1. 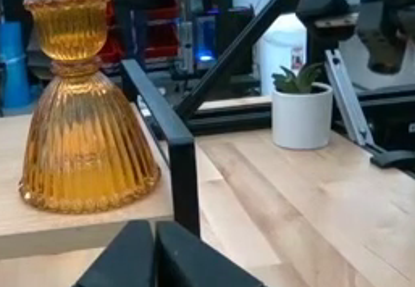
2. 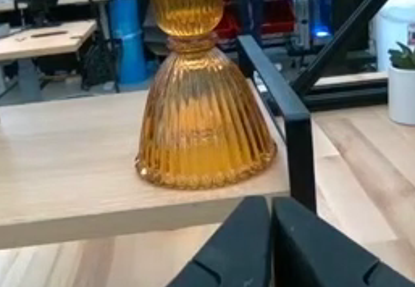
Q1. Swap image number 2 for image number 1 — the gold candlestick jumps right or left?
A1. left

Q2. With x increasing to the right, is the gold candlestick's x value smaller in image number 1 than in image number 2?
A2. yes

